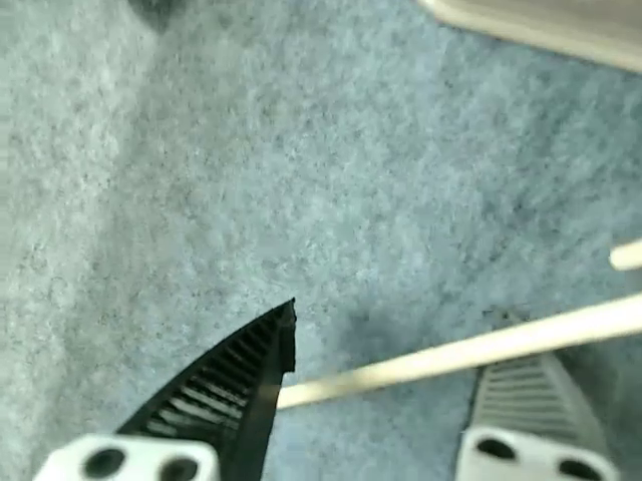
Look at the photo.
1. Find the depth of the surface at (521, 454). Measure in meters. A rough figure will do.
about 0.07 meters
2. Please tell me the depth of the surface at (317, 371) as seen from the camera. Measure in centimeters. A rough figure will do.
about 13 centimeters
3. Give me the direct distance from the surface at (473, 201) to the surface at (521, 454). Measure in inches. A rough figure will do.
about 2 inches
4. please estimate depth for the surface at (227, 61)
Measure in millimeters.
about 118 millimeters
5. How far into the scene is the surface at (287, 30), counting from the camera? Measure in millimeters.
about 110 millimeters
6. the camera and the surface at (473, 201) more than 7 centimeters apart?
yes
